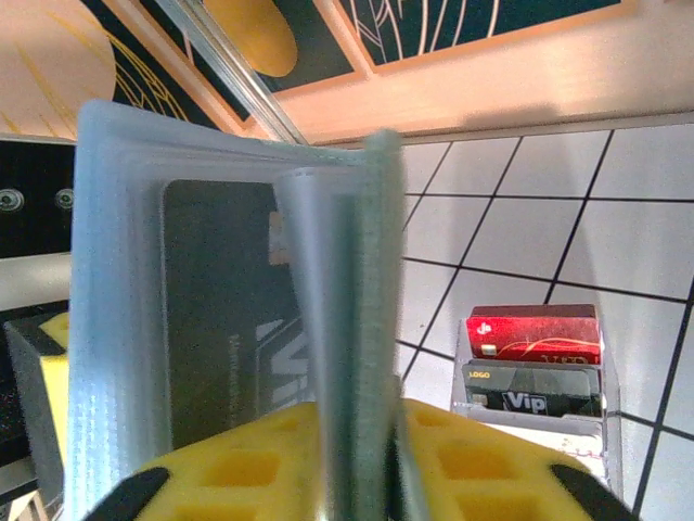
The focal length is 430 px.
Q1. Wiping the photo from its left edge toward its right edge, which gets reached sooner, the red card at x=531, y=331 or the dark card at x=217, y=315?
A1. The dark card

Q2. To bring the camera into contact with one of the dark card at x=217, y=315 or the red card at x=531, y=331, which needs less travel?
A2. The dark card

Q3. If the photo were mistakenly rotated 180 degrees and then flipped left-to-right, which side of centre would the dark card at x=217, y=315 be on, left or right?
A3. Left

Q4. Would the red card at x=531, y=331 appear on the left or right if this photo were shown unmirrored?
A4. Right

